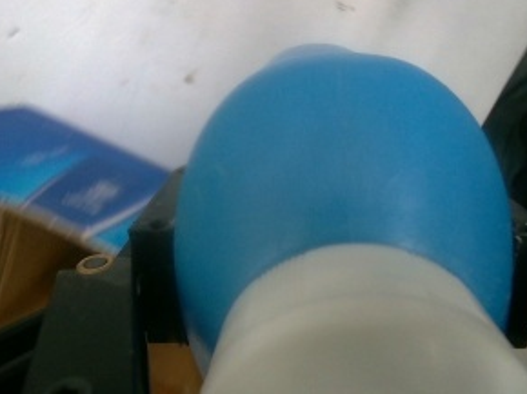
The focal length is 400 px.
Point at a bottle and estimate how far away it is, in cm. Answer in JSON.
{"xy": [344, 229], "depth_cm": 6.3}
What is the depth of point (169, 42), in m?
0.34
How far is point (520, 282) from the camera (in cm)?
7.8
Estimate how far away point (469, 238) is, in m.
0.07
